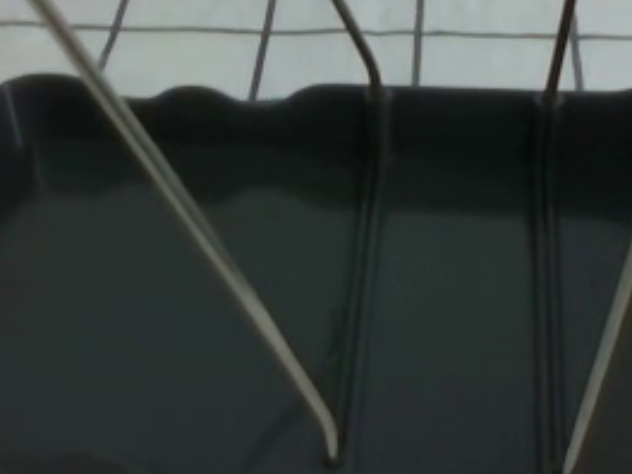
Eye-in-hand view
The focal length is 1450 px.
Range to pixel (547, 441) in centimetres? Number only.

34.0

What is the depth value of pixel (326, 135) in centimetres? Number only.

42.2

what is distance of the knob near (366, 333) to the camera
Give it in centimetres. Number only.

not visible

